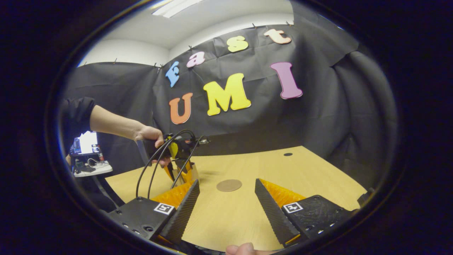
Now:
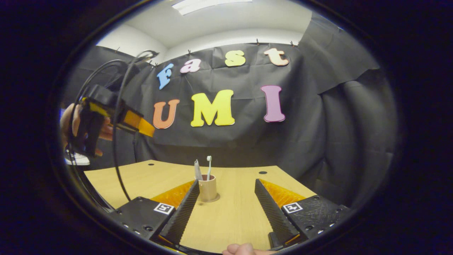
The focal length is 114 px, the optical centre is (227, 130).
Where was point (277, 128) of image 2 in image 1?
[296, 105]
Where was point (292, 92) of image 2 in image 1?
[303, 67]
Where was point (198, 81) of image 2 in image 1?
[206, 71]
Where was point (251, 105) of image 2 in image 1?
[264, 84]
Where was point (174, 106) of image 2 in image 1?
[188, 99]
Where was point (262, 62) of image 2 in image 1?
[265, 42]
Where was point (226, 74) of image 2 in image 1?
[233, 60]
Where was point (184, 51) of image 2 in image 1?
[186, 47]
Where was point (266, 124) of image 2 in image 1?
[284, 101]
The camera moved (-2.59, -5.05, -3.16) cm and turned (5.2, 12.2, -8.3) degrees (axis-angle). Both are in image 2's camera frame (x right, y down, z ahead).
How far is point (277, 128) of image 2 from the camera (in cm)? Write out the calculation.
In image 1: (296, 105)
Lens distortion: too large to triangulate
Depth ≈ 72.2 cm
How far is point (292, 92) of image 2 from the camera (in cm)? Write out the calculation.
In image 1: (303, 67)
Lens distortion: too large to triangulate
Depth ≈ 70.8 cm
